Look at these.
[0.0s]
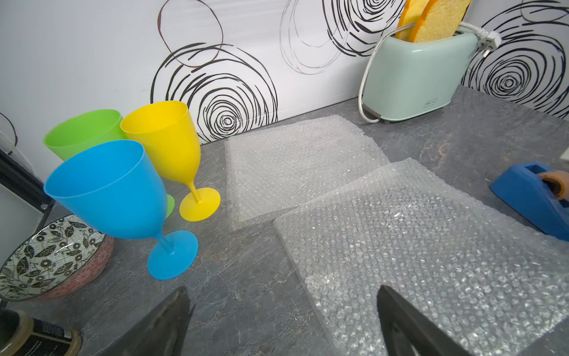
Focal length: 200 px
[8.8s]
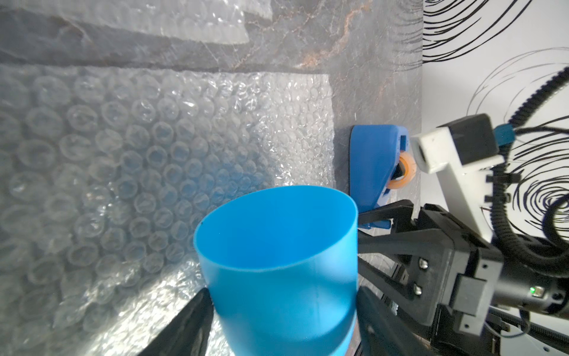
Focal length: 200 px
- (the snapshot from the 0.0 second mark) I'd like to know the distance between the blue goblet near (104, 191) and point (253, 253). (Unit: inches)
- 7.6 in
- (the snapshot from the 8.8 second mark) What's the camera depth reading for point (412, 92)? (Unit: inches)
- 15.9 in
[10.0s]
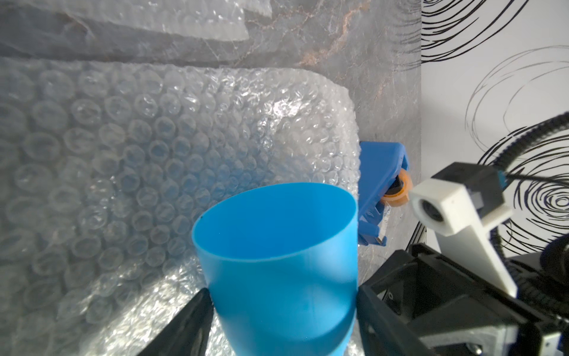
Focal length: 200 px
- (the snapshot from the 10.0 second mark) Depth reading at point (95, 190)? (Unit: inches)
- 3.3 in
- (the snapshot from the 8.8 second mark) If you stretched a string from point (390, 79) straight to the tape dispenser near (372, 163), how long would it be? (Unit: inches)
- 6.9 in
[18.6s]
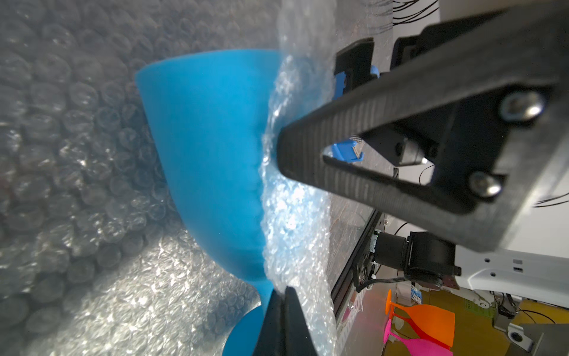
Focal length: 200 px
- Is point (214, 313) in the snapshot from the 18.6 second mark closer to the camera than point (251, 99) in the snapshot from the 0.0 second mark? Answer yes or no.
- yes
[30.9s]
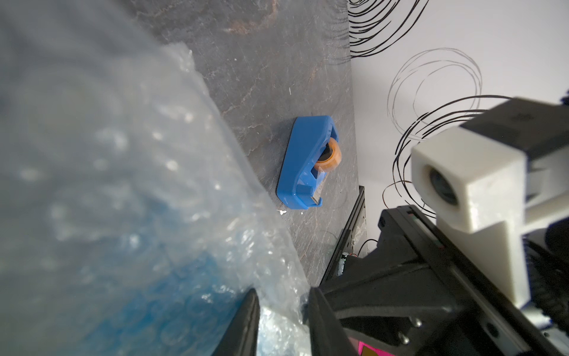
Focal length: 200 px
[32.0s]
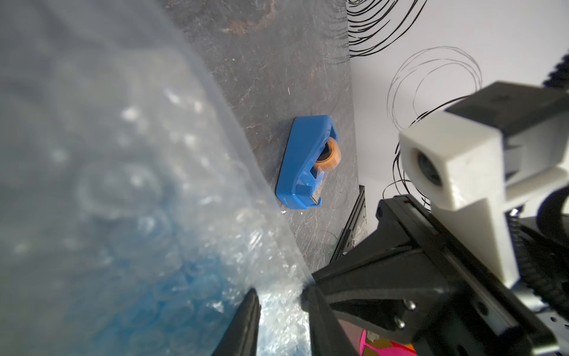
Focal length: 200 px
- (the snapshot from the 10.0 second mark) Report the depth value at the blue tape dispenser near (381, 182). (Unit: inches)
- 8.5 in
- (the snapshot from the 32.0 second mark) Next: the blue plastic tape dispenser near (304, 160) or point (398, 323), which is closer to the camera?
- point (398, 323)
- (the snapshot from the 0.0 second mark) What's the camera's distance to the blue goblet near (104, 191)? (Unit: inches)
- 6.7 in
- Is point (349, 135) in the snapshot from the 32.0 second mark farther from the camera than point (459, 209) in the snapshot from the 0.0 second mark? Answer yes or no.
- yes
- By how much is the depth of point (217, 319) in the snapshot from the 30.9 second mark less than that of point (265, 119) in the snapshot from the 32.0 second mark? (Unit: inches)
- 5.0 in
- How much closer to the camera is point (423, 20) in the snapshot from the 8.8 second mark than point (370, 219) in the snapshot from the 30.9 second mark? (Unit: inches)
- 11.7 in
